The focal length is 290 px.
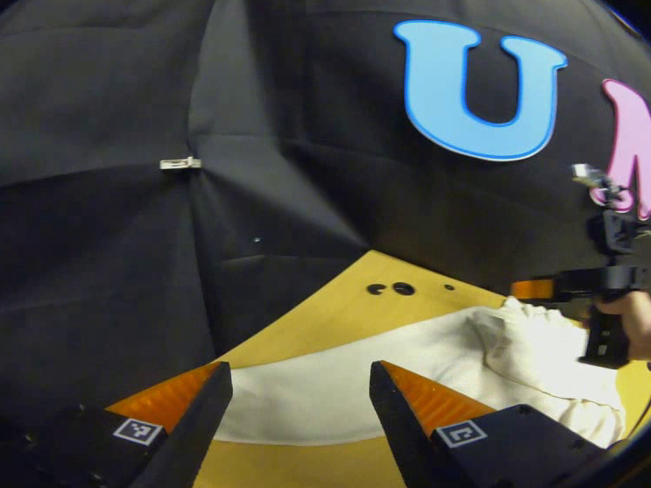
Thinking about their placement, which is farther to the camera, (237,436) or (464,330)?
(464,330)

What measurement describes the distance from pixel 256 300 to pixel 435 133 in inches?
25.92

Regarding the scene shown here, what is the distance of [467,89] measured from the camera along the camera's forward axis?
0.39 metres

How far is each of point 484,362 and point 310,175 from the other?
1.930 ft

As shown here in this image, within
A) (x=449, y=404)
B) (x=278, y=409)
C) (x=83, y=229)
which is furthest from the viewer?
(x=83, y=229)

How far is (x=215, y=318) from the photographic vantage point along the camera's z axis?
2.323 ft

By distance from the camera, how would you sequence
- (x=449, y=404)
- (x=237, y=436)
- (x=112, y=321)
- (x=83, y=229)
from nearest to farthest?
(x=449, y=404) → (x=237, y=436) → (x=83, y=229) → (x=112, y=321)

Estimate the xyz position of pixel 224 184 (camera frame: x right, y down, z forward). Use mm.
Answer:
(-237, -161, 620)

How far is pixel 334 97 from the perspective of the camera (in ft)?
1.74

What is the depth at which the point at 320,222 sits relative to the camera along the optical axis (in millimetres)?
714

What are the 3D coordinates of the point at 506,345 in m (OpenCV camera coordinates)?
(0.311, 0.193, 0.373)

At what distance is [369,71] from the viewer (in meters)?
0.46

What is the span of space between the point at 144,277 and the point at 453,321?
0.68 metres

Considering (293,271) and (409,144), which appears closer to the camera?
(409,144)

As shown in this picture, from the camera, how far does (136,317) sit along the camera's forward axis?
0.56 m

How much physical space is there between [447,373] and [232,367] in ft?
1.03

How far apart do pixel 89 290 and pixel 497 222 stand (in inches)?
35.64

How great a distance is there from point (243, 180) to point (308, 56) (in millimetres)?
371

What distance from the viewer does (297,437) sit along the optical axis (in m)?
0.25

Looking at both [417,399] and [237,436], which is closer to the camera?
[417,399]

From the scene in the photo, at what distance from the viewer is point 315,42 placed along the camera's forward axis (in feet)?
1.53

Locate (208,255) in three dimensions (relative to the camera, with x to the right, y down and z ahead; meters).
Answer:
(-0.293, 0.033, 0.656)

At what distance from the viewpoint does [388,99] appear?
0.48m
